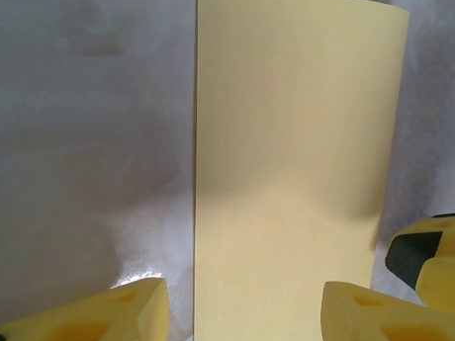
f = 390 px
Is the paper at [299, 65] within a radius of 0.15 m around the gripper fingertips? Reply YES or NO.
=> YES
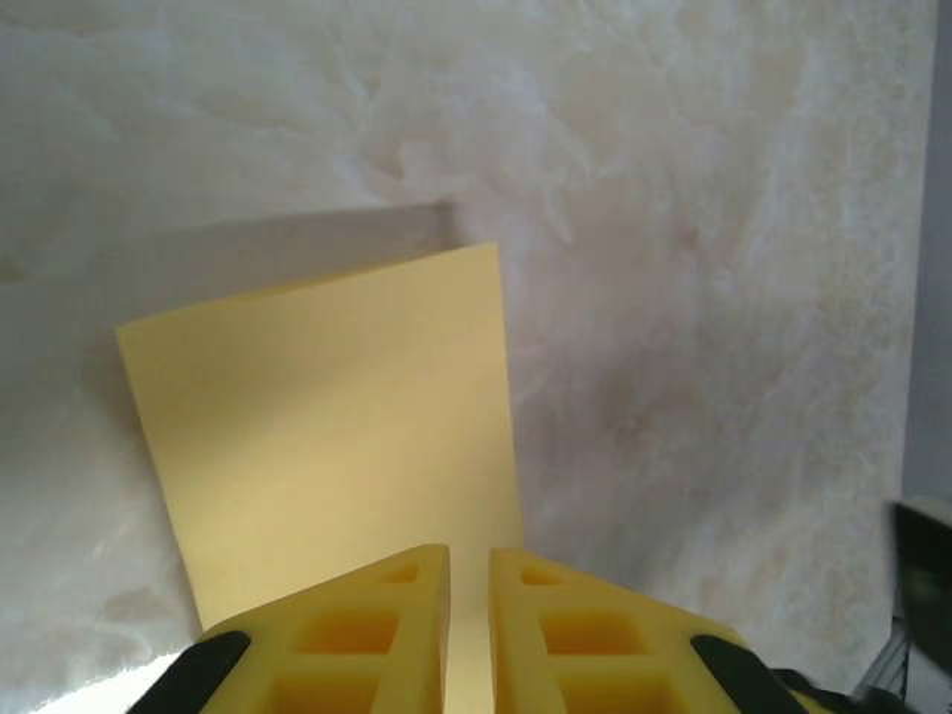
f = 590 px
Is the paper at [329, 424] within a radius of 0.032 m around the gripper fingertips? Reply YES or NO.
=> NO
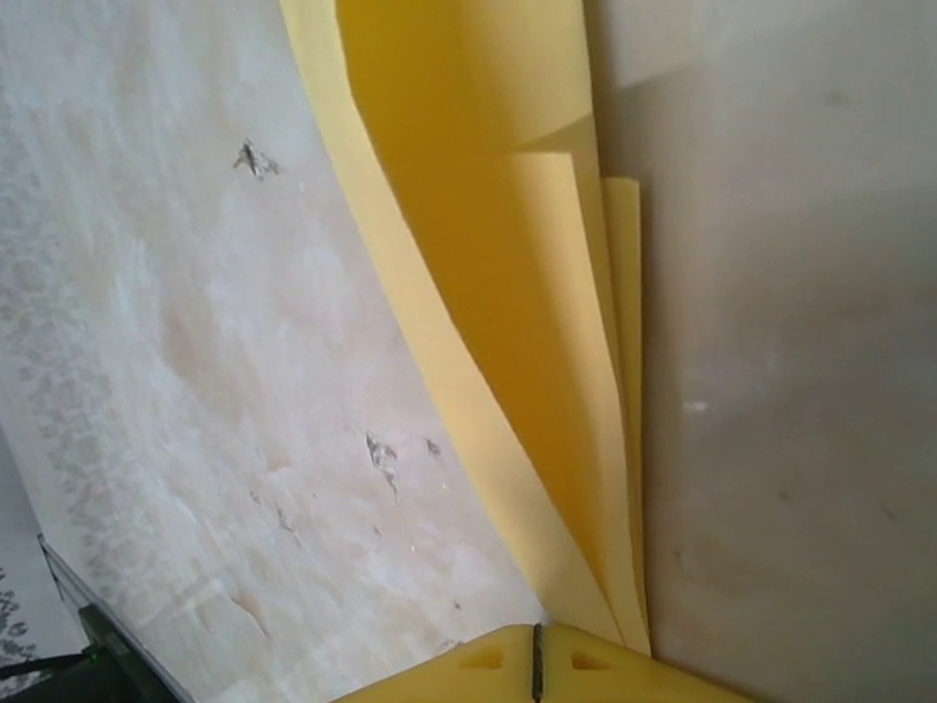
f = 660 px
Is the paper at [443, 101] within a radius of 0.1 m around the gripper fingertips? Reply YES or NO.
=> YES
